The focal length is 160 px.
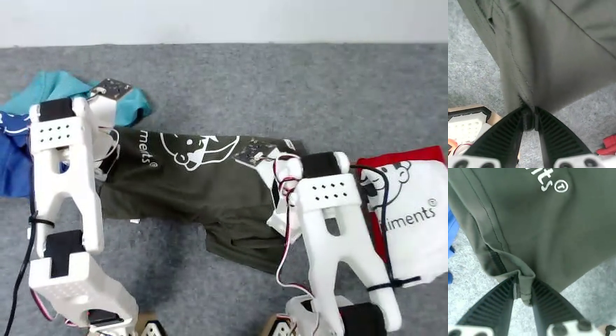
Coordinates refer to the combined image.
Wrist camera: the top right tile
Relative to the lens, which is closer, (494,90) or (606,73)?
(606,73)

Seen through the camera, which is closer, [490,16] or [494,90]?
[490,16]

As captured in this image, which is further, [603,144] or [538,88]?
[603,144]

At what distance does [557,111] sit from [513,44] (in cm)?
10.7

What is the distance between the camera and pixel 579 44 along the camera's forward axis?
15.7 centimetres

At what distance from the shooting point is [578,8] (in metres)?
0.14

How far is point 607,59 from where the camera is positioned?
15.9cm

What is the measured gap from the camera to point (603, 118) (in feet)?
0.68

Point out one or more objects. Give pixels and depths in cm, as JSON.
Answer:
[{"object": "olive shirt", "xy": [561, 52], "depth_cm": 16.2}]

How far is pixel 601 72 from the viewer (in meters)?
0.16

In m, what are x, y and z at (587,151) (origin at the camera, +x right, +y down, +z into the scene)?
(0.030, 0.036, 0.082)

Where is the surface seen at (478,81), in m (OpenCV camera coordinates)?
(-0.066, -0.003, 0.203)

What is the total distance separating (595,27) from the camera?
148 millimetres

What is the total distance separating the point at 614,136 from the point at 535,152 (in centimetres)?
12.3

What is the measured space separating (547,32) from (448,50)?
11.5cm

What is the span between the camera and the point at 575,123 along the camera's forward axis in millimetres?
218

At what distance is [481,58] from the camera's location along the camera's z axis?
0.613 ft

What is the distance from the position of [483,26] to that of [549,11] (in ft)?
0.21
